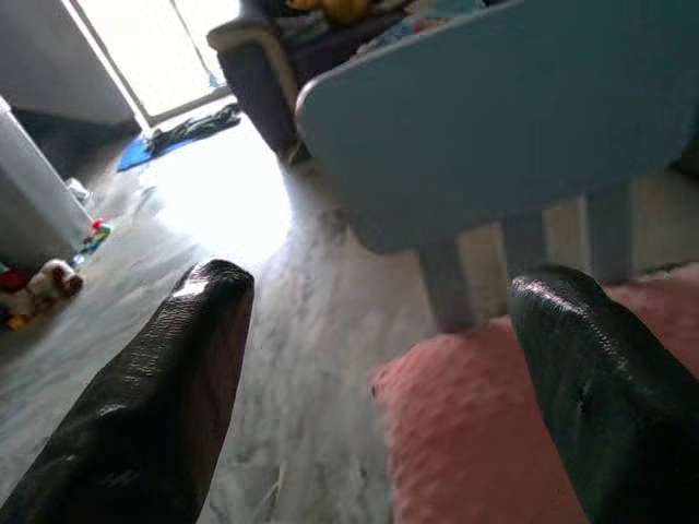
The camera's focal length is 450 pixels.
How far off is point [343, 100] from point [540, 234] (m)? 0.251 meters
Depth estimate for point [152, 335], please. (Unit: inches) 2.8 inches
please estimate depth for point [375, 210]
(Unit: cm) 43.6 centimeters
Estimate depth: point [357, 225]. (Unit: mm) 444 millimeters
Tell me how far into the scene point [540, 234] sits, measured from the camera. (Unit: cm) 47.5 centimeters
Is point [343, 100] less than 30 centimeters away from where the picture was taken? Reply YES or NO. NO
